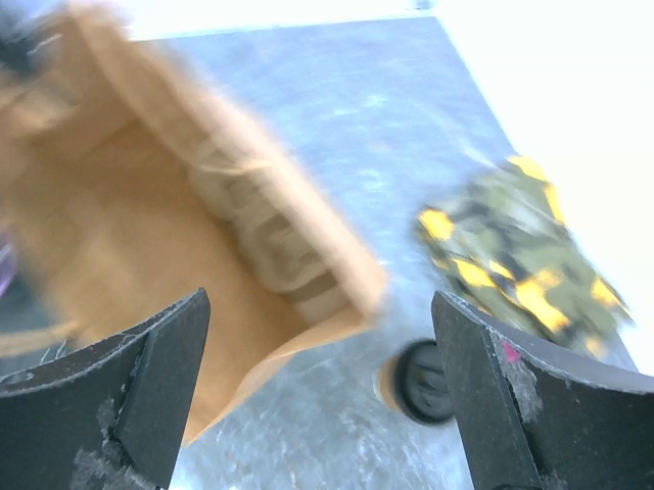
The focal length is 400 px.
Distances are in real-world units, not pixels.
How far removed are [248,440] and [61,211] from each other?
0.311 m

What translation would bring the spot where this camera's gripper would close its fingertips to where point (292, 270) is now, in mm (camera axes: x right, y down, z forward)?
(-37, 8, 332)

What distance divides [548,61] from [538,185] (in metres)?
0.194

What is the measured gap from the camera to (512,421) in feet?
0.288

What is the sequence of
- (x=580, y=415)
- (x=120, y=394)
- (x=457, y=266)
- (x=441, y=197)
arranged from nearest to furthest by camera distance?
1. (x=580, y=415)
2. (x=120, y=394)
3. (x=457, y=266)
4. (x=441, y=197)

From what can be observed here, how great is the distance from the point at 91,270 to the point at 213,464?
277mm

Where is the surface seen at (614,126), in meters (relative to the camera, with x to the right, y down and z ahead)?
(0.410, -0.170, 0.560)

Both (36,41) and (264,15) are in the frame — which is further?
(264,15)

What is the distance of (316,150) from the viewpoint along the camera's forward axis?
60.6 cm

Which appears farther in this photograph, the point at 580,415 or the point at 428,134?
the point at 428,134

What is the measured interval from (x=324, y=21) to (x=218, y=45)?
0.201m

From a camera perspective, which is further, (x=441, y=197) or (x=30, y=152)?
(x=441, y=197)

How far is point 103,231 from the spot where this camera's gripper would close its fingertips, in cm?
22.8

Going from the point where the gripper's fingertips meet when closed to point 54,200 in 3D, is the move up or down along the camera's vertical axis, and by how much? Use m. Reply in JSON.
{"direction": "up", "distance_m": 0.053}

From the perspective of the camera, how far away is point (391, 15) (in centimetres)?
75.7

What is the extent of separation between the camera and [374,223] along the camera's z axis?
1.916ft

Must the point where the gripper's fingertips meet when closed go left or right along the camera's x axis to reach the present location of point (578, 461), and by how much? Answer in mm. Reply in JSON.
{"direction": "right", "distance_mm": 44}

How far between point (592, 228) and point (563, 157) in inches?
4.78

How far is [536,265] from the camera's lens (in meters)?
0.573

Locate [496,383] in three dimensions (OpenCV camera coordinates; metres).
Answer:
(0.041, 0.033, 0.096)

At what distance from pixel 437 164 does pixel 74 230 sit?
1.746 ft

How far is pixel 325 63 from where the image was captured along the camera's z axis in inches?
26.53

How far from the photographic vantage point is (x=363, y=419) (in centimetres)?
48.3

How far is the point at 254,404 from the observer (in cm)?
46.1

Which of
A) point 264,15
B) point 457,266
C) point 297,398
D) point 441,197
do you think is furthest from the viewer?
point 264,15

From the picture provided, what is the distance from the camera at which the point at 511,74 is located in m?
0.688

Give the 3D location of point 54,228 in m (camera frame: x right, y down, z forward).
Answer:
(-0.180, -0.012, 0.264)
